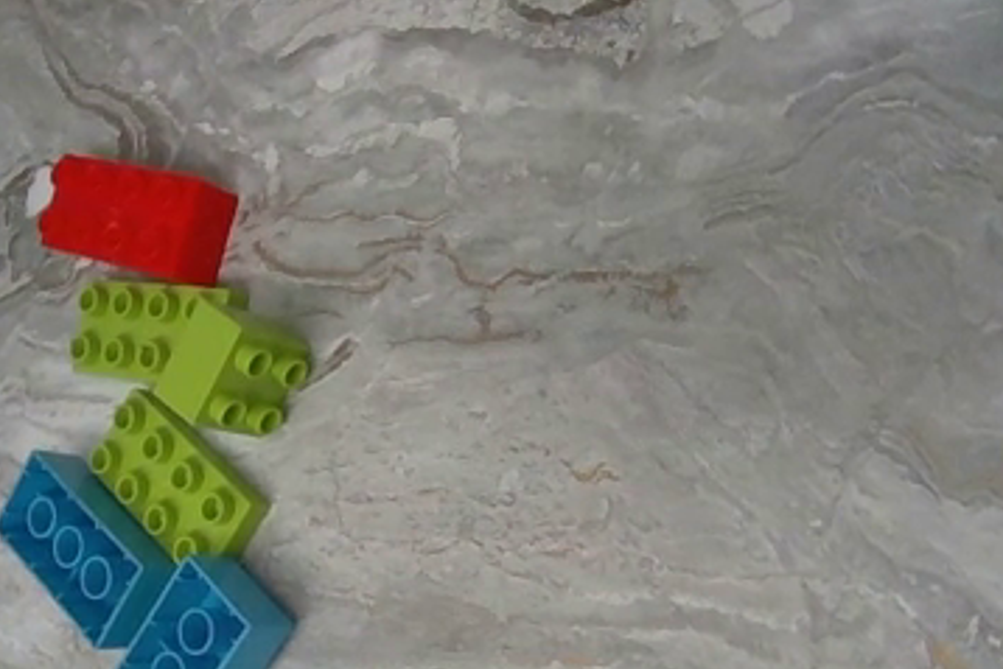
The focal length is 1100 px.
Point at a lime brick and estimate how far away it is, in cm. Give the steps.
Location: (163, 471)
Edges: (140, 518), (209, 449)
Span in the image = √((209 − 140)² + (518 − 449)²) = 98 px
True span ≈ 3.1 cm
Distance from the camera = focal length × true span ÷ span in the image = 1100 × 3.1 ÷ 98 = 34.8 cm
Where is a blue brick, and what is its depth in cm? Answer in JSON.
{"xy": [211, 636], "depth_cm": 30.5}
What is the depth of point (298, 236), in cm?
33.1
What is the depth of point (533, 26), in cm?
29.6
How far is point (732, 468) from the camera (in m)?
0.258
